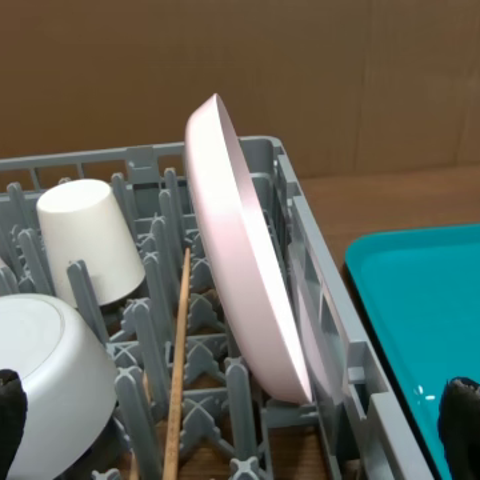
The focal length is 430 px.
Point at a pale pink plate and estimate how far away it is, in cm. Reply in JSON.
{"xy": [231, 224], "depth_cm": 17.6}
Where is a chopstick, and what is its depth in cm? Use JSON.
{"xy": [175, 404], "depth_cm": 25.7}
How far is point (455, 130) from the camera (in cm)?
58.7
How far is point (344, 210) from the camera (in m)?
0.52
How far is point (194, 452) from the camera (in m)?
0.27
